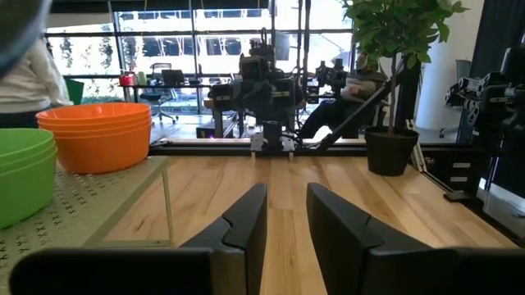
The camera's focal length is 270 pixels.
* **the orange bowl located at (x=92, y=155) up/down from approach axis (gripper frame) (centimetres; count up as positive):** -4.7
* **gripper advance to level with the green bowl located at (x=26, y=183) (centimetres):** 8.4
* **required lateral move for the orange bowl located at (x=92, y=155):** left
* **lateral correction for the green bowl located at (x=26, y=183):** left
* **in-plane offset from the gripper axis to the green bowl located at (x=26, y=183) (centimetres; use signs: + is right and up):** (-19.3, -3.7)
